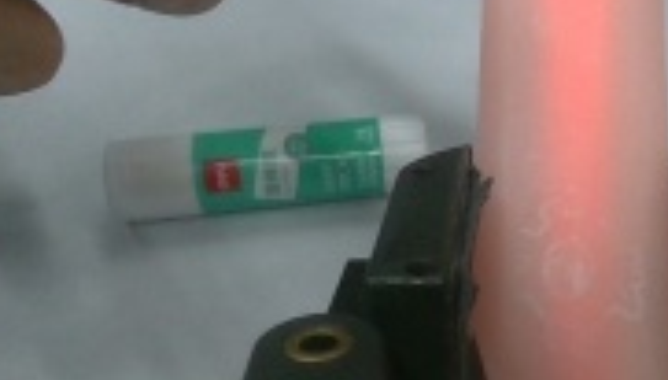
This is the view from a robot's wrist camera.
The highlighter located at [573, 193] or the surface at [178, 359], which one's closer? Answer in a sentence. From the camera's viewpoint, the closer of the surface at [178, 359] and the highlighter located at [573, 193] is the highlighter located at [573, 193].
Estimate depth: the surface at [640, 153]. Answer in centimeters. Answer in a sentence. The camera sees the surface at [640, 153] at a depth of 8.2 cm.
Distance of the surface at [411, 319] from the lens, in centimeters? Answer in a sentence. Seen from the camera, the surface at [411, 319] lies at a depth of 7.2 cm.
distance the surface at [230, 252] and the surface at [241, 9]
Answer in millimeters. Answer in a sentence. The distance separating the surface at [230, 252] and the surface at [241, 9] is roughly 135 mm.
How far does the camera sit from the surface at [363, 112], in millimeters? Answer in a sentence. The distance between the lens and the surface at [363, 112] is 297 mm.
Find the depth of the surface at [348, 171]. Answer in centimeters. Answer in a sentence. The surface at [348, 171] has a depth from the camera of 25.1 cm.
